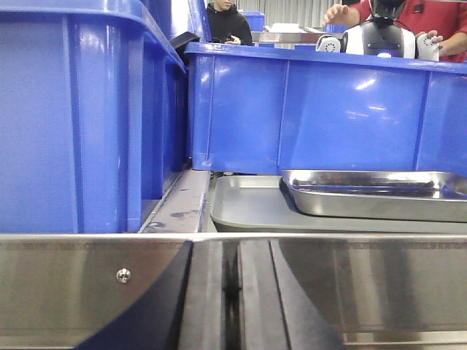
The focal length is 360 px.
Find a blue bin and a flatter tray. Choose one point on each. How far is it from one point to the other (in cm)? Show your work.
Blue bin: pixel (273, 109), depth ~ 50.2 cm
Flatter tray: pixel (359, 198), depth ~ 35.2 cm
Gap in the image plane ~ 12.5 cm
Depth gap = 50.2 - 35.2 = 15.0 cm
Distance = sqrt(gap in the image plane**2 + depth gap**2) = sqrt(12.5**2 + 15.0**2) = 19.5 cm
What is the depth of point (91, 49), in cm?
22.2
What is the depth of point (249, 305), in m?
0.080
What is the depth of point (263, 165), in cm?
51.5
